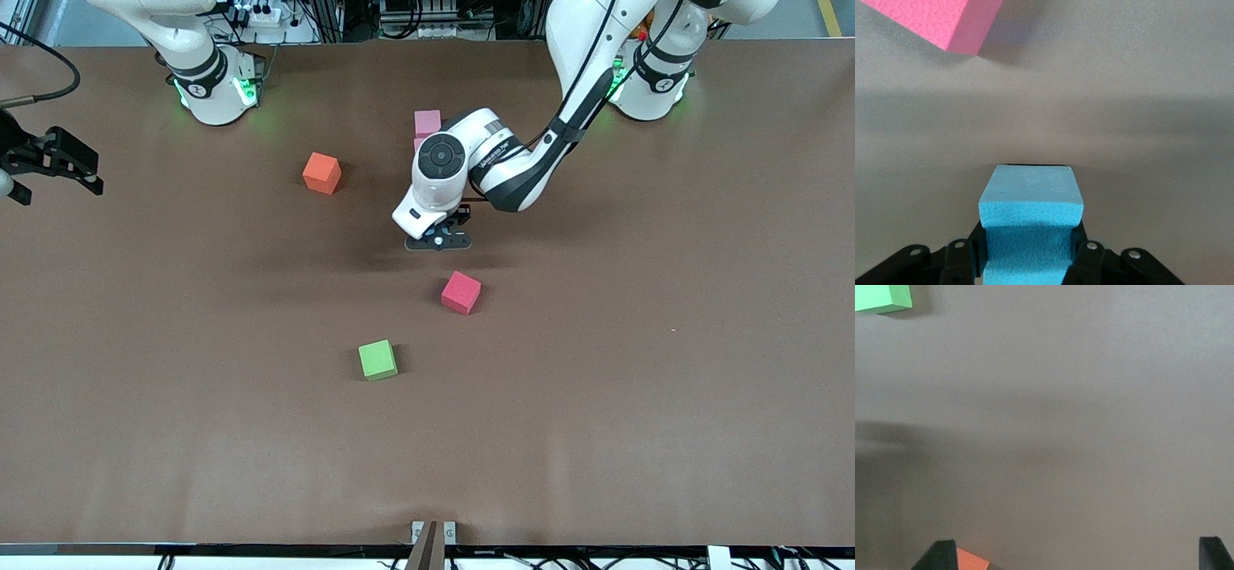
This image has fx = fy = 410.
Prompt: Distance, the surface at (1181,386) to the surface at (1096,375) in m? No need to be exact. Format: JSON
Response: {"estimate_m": 0.13}

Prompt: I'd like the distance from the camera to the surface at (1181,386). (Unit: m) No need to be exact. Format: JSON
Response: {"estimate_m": 0.59}

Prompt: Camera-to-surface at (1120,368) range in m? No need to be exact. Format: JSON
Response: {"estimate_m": 0.60}

